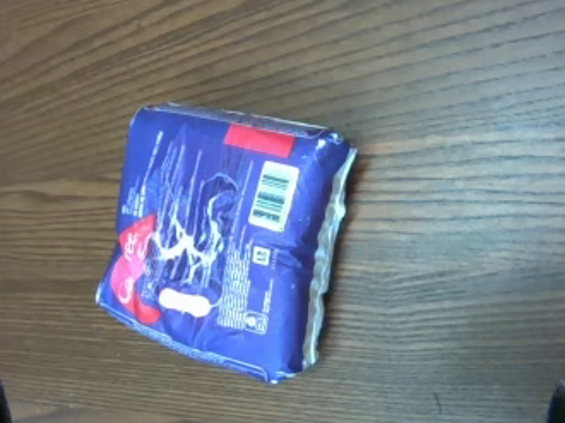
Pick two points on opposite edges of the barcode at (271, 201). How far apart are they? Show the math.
Physical size ≈ 3.2 cm
Opposite edges: (265, 226), (282, 165)
Size in pixels = √((282 − 265)² + (226 − 165)²) = 63 px
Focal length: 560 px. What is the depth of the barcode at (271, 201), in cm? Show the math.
Distance from the camera = focal length × physical size / size in pixels = 560 × 3.2 / 63 = 28.4 cm
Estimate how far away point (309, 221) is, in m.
0.278
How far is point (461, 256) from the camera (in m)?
0.295
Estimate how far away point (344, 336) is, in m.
0.319
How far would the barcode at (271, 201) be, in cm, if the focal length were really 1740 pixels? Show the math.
Distance from the camera = focal length × physical size / size in pixels = 1740 × 3.2 / 63 = 88.4 cm
